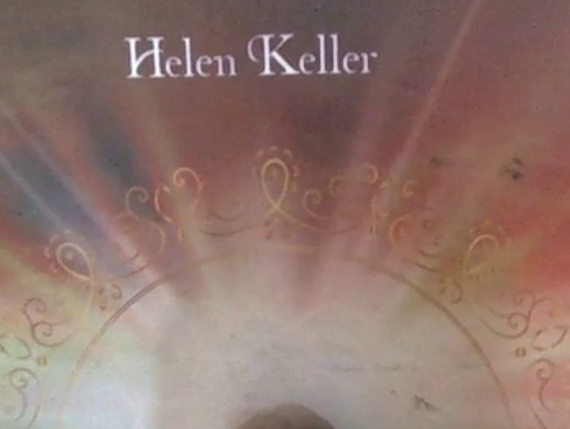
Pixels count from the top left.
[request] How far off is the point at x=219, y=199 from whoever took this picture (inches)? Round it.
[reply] approximately 3 inches
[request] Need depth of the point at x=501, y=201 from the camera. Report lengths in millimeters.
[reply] approximately 84 millimeters
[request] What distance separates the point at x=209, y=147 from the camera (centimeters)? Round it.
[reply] approximately 9 centimeters
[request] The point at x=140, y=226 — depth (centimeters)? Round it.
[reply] approximately 9 centimeters
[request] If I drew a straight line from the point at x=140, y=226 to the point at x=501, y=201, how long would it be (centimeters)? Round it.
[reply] approximately 5 centimeters
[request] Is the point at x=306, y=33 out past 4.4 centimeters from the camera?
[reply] yes
